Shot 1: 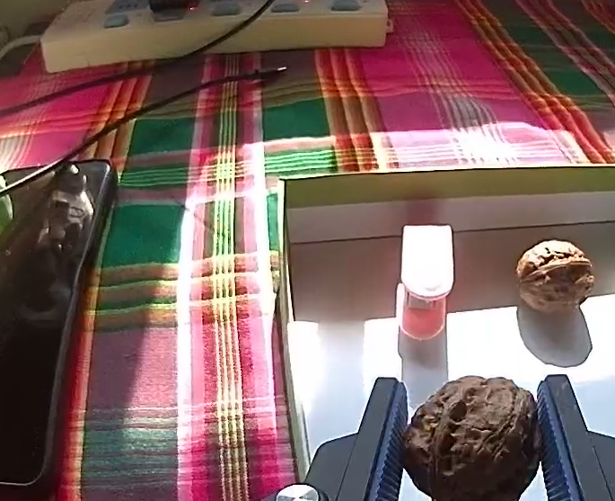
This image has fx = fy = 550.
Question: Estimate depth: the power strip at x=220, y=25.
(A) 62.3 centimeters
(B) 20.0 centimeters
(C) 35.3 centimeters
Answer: (C) 35.3 centimeters

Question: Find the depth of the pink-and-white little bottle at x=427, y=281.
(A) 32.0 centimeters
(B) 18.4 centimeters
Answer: (B) 18.4 centimeters

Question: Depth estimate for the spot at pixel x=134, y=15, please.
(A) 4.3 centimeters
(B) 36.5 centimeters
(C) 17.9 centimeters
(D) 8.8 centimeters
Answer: (B) 36.5 centimeters

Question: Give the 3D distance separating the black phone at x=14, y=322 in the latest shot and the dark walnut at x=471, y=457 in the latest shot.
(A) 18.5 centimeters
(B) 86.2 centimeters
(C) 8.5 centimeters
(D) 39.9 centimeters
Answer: (A) 18.5 centimeters

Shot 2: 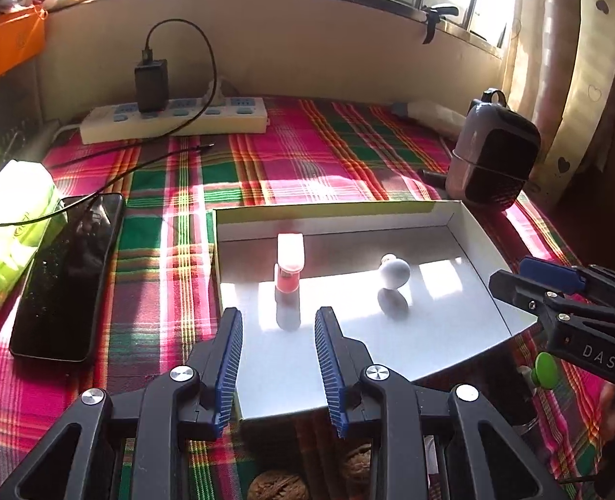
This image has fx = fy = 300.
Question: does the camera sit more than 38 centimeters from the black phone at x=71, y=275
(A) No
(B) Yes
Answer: (A) No

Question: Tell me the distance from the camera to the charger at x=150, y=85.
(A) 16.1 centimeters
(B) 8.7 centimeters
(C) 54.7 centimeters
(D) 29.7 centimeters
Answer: (D) 29.7 centimeters

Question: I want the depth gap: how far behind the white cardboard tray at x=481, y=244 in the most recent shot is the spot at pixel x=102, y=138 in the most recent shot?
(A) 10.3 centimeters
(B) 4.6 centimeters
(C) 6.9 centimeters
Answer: (B) 4.6 centimeters

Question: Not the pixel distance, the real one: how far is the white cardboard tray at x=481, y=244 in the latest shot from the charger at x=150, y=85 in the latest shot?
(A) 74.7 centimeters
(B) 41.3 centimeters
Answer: (B) 41.3 centimeters

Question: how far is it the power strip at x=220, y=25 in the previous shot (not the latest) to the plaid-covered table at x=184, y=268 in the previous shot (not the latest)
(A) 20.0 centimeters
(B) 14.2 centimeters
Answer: (A) 20.0 centimeters

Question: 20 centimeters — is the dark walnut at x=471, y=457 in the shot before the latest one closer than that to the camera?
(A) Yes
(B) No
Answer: (A) Yes

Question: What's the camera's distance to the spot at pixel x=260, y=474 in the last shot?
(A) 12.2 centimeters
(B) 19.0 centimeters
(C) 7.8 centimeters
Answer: (A) 12.2 centimeters

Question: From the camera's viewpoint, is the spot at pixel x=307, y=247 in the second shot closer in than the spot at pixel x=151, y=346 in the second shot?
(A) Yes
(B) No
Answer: (B) No

